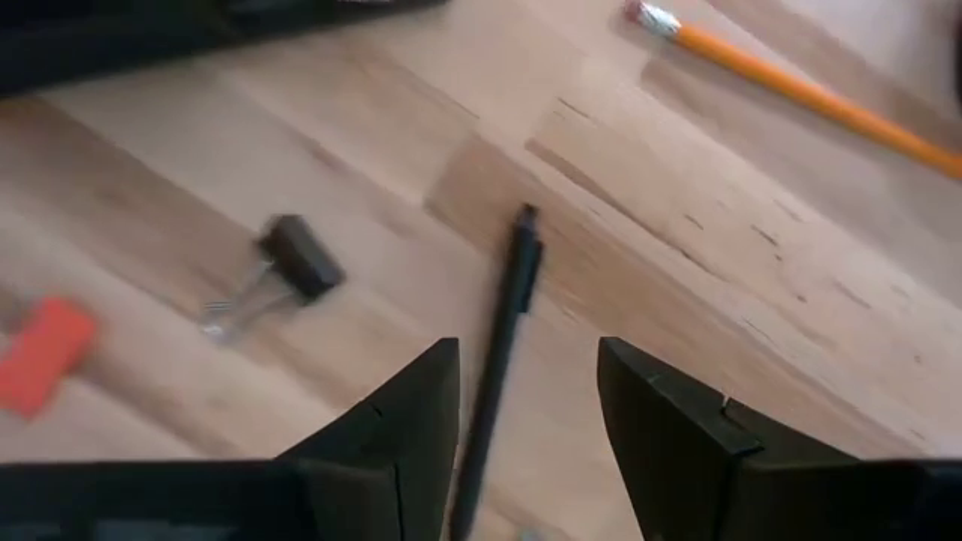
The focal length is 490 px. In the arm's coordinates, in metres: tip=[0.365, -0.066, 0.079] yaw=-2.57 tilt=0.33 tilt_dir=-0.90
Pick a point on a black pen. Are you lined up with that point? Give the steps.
Black pen: at (522, 262)
Where the gripper would land: (524, 312)
Gap right in the picture ~ -0.001 m
Gap up in the picture ~ 0.020 m
Picture right, in the arm's axes = (cos(yaw), sin(yaw)) = (cos(-2.57), sin(-2.57)) = (-0.841, -0.541)
Picture up, in the arm's axes = (-sin(yaw), cos(yaw)) = (0.541, -0.841)
Move = gap right * picture right + gap up * picture up = -0.001 * (-0.841, -0.541) + 0.020 * (0.541, -0.841) = (0.012, -0.016) m
Goal = tip + move = (0.365, -0.066) + (0.012, -0.016) = (0.377, -0.082) m
Distance to move = sqrt(0.012**2 + (-0.016)**2) = 0.02000 m
Lined up (within 0.02 m)? 0.02000 >= 0.02, so no
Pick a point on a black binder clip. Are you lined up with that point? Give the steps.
Black binder clip: at (295, 260)
Where the gripper would land: (524, 312)
Gap right in the picture ~ -0.088 m
Gap up in the picture ~ 0.021 m
Picture right, in the arm's axes = (cos(yaw), sin(yaw)) = (cos(-2.57), sin(-2.57)) = (-0.841, -0.541)
Picture up, in the arm's axes = (-sin(yaw), cos(yaw)) = (0.541, -0.841)
Move = gap right * picture right + gap up * picture up = -0.088 * (-0.841, -0.541) + 0.021 * (0.541, -0.841) = (0.085, 0.030) m
Goal = tip + move = (0.365, -0.066) + (0.085, 0.030) = (0.450, -0.036) m
Distance to move = sqrt(0.085**2 + 0.030**2) = 0.090 m
Lined up (within 0.02 m)? 0.090 >= 0.02, so no
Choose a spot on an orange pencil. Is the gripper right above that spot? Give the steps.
Orange pencil: at (910, 140)
Where the gripper would land: (524, 312)
Gap right in the picture ~ 0.160 m
Gap up in the picture ~ 0.071 m
Picture right, in the arm's axes = (cos(yaw), sin(yaw)) = (cos(-2.57), sin(-2.57)) = (-0.841, -0.541)
Picture up, in the arm's axes = (-sin(yaw), cos(yaw)) = (0.541, -0.841)
Move = gap right * picture right + gap up * picture up = 0.160 * (-0.841, -0.541) + 0.071 * (0.541, -0.841) = (-0.096, -0.146) m
Goal = tip + move = (0.365, -0.066) + (-0.096, -0.146) = (0.269, -0.212) m
Distance to move = sqrt((-0.096)**2 + (-0.146)**2) = 0.175 m
Lined up (within 0.02 m)? 0.175 >= 0.02, so no
